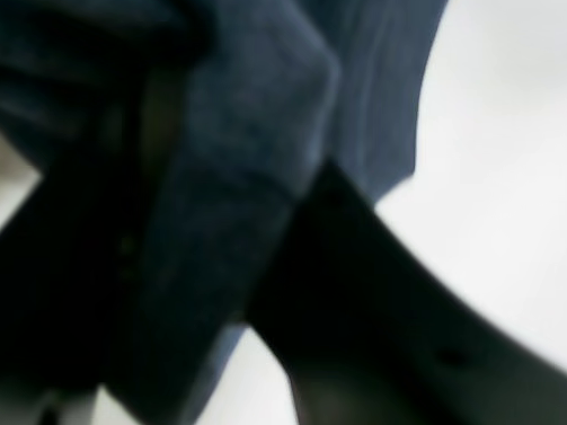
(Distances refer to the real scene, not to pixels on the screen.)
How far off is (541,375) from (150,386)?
6.1cm

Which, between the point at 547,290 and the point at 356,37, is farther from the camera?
the point at 547,290

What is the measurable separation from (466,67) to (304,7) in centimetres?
5.7

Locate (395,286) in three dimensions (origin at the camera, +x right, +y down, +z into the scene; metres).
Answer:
(0.012, 0.008, 0.072)

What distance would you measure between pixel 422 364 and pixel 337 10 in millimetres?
103

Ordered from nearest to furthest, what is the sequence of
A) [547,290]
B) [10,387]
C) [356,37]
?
[10,387], [356,37], [547,290]

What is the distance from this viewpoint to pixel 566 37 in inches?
7.13

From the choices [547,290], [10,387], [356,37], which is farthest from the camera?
[547,290]

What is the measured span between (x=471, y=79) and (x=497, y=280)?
69 mm

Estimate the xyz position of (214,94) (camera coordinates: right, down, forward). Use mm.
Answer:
(-10, -17, 87)

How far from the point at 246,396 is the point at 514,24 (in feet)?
0.425

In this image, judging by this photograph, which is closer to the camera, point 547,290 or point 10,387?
point 10,387

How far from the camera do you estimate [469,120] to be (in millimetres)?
185

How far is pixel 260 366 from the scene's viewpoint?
18.7 centimetres

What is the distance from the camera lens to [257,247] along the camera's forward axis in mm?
91

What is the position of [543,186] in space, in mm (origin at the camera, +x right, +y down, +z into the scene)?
(78, -9, 202)

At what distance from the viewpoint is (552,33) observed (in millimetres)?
179

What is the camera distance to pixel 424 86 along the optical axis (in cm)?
17.4

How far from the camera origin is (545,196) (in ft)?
0.668

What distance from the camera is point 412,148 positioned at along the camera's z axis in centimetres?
17.7

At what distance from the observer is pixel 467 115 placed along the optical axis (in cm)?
18.4
